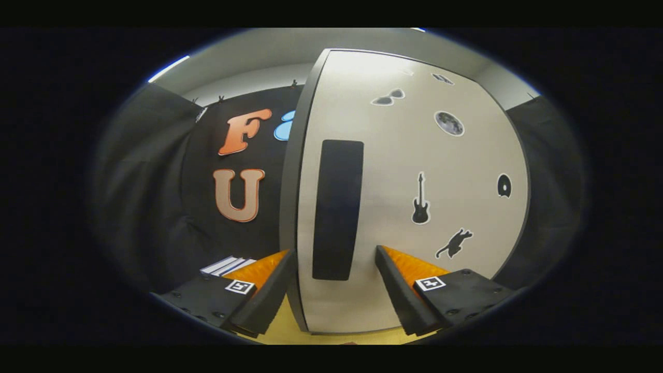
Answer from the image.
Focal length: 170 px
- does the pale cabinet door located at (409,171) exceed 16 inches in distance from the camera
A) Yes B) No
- B)
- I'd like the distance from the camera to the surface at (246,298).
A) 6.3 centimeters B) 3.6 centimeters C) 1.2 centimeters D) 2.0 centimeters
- A)
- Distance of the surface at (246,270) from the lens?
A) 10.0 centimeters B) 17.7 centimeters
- A)
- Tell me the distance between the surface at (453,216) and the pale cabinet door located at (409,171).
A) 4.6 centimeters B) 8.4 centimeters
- B)
